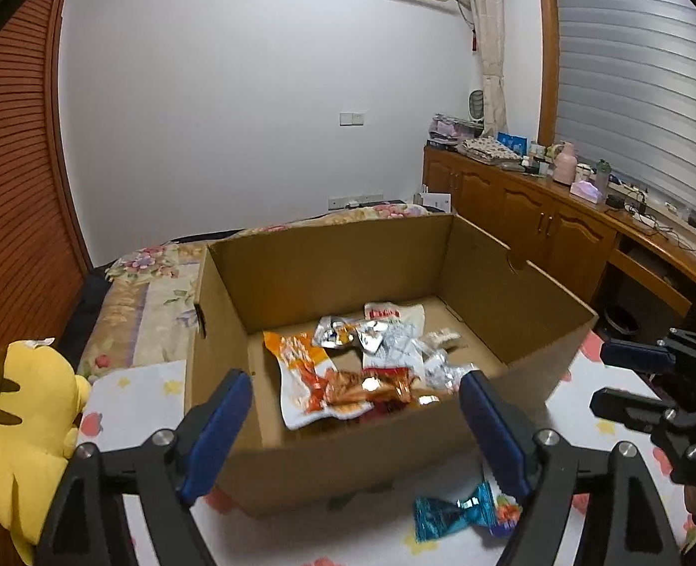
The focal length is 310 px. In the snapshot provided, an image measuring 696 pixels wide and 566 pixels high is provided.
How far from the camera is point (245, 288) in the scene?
12.91 inches

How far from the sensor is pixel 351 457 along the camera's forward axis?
14.7 cm

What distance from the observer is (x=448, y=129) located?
1852mm

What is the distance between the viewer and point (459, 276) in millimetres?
374

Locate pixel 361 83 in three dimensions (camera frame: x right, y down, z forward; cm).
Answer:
(7.9, -131.1, 171.3)

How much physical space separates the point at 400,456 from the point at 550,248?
4.906 feet

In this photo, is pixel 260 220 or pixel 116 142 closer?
pixel 116 142

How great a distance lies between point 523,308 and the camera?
0.279 meters

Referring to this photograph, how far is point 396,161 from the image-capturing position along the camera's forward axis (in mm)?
2111

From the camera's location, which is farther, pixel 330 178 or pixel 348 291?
pixel 330 178

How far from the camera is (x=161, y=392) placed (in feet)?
0.898

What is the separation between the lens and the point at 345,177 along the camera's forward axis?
80.85 inches

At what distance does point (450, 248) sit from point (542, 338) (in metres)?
0.174

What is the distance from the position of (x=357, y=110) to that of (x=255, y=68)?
0.737 meters

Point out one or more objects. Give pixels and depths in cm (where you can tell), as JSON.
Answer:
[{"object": "yellow plush toy", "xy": [25, 420]}, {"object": "cluttered wooden cabinet", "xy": [534, 210], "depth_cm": 132.1}, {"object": "open cardboard box", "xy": [335, 255], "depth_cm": 34.7}]

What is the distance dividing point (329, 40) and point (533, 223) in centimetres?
162.5

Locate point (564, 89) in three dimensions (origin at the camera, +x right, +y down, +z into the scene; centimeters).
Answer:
(130.6, -120.1, 123.5)

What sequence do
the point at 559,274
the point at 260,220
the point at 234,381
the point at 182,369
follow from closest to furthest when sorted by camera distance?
the point at 234,381, the point at 182,369, the point at 559,274, the point at 260,220
